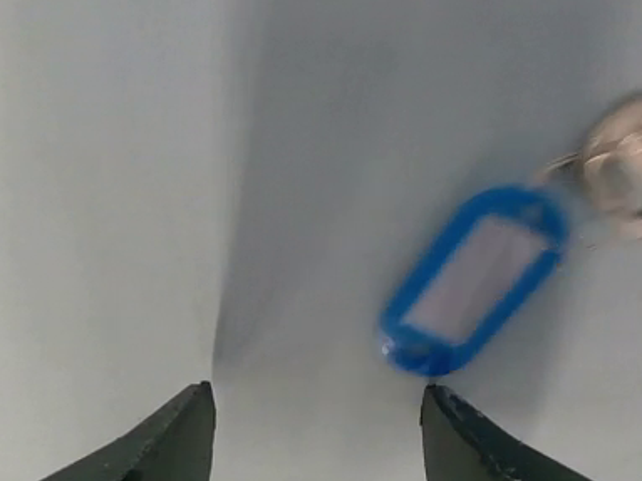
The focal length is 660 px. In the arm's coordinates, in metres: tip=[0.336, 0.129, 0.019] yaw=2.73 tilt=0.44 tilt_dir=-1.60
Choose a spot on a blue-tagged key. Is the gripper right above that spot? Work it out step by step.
Blue-tagged key: pixel (503, 242)
Going straight down, the gripper lands at: (323, 377)
Error right in the picture: about 0.037 m
Error up in the picture: about 0.038 m
Picture right, in the arm's axes = (cos(yaw), sin(yaw)) = (cos(2.73), sin(2.73)) = (-0.916, 0.400)
Picture up, in the arm's axes = (-sin(yaw), cos(yaw)) = (-0.400, -0.916)
Move = error right * picture right + error up * picture up = 0.037 * (-0.916, 0.400) + 0.038 * (-0.400, -0.916) = (-0.049, -0.020) m
New position = tip + move = (0.336, 0.129) + (-0.049, -0.020) = (0.287, 0.109) m
Length of the move = sqrt((-0.049)^2 + (-0.020)^2) = 0.053 m
Lined up (within 0.02 m)? 0.053 >= 0.02, so no
